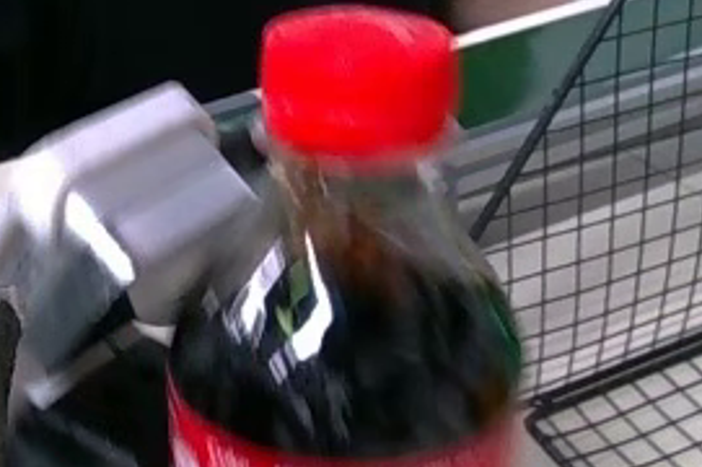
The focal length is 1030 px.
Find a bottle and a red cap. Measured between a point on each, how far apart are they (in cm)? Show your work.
Bottle: at (348, 359), depth ≈ 16.8 cm
Red cap: at (358, 79), depth ≈ 16.0 cm
Difference across the image ≈ 4.4 cm
Depth difference = 16.8 − 16.0 = 0.8 cm
Straight-line distance = √(difference across the image² + depth difference²) = √(4.4² + 0.8²) = 4.5 cm
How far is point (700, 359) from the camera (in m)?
0.373
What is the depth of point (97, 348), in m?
0.214
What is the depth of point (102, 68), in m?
0.736
